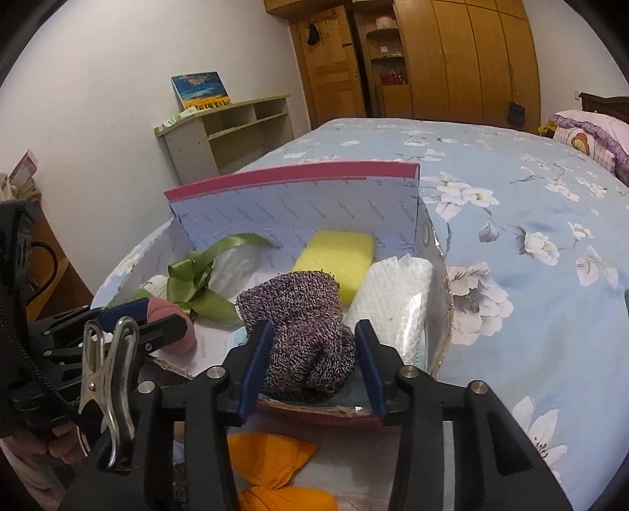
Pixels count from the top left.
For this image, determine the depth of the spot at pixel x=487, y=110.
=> About 169 centimetres.
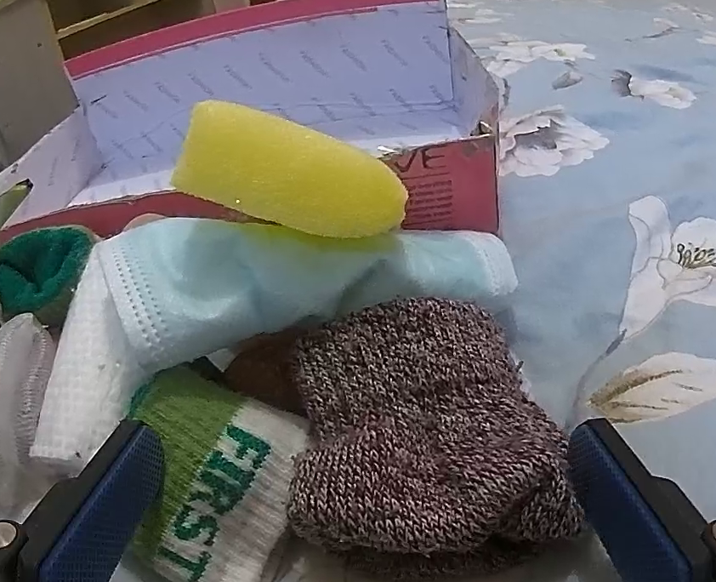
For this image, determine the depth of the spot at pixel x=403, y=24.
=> About 30 centimetres.
